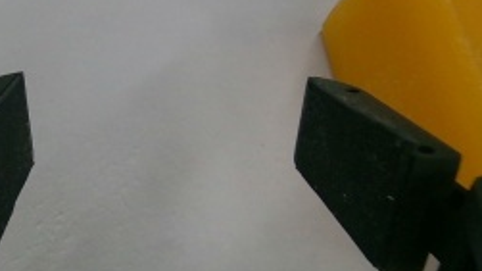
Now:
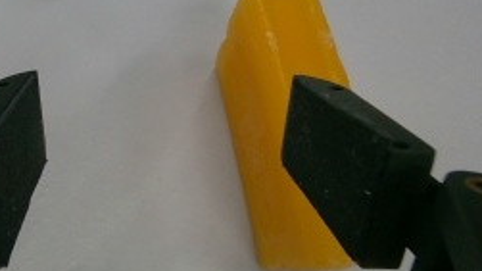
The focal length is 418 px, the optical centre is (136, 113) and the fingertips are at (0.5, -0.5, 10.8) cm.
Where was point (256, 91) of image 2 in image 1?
[405, 42]
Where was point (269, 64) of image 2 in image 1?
[435, 5]
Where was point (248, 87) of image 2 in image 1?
[389, 40]
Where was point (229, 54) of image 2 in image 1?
[355, 8]
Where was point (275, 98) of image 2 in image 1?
[441, 45]
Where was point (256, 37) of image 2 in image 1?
out of view
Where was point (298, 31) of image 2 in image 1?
out of view
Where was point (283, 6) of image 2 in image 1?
out of view
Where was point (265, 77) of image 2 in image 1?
[425, 22]
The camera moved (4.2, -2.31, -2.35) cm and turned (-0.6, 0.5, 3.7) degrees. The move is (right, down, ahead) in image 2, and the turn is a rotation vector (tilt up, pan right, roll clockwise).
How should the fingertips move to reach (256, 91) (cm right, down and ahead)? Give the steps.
Same point in image 1: (405, 42)
Lens distortion: small
With the camera's turn undone = (405, 42) rotated by (0.6, -0.5, -3.7) degrees = (395, 21)
Shift in x = 395 - 256 = 139 px
Pixels from centre = 395 - 136 = 259 px
Depth = (focal length * move right - pixels from centre * move ahead) / shift = (418 * 4.2 - 259 * (-2.35)) / 139 = (1755.6 - (-608.65)) / 139 = 2364.25 / 139 = 17.0 cm
Right of the camera = (x - centre x) * depth / focal length = (256 - 136) * 17.0 / 418 = 4.9 cm
Down from the camera = (y - centre y) * depth / focal length = (91 - 113) * 17.0 / 418 = -0.9 cm
Offset = (right, down, depth) - fingertips = (4.9, -0.9, 17.0) - (0.5, -0.5, 10.8) = (4.4, -0.4, 6.2) cm
Would closing now pinch that exact spot? no
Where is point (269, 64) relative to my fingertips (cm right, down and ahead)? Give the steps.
Same point in image 1: (435, 5)
Lens distortion: small
With the camera's turn undone = (435, 5) rotated by (0.6, -0.5, -3.7) degrees = (423, -18)
Shift in x = 423 - 269 = 154 px
Pixels from centre = 423 - 136 = 287 px
Depth = (focal length * move right - pixels from centre * move ahead) / shift = (418 * 4.2 - 287 * (-2.35)) / 154 = (1755.6 - (-674.45)) / 154 = 2430.05 / 154 = 15.8 cm
Right of the camera = (x - centre x) * depth / focal length = (269 - 136) * 15.8 / 418 = 5.0 cm
Down from the camera = (y - centre y) * depth / focal length = (64 - 113) * 15.8 / 418 = -1.9 cm
Offset = (right, down, depth) - fingertips = (5.0, -1.9, 15.8) - (0.5, -0.5, 10.8) = (4.5, -1.4, 5.0) cm
Would closing now pinch that exact spot? no
